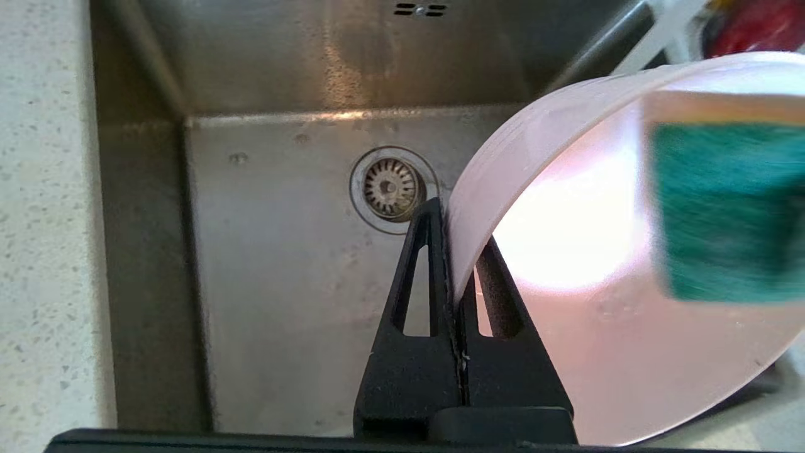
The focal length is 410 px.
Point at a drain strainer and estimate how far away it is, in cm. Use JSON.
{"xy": [392, 181], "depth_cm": 52.8}
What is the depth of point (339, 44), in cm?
41.9
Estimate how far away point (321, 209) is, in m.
0.496
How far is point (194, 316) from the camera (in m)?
0.410
